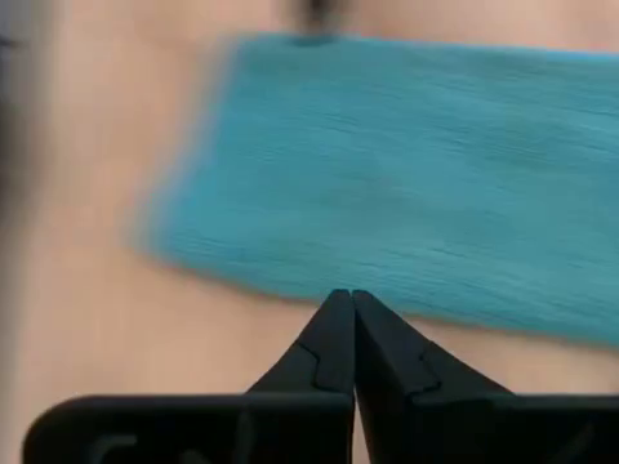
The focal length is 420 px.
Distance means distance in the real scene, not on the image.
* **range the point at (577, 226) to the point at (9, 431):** 24.6 centimetres
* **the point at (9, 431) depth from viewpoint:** 16.5 centimetres
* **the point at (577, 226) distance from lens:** 17.5 centimetres
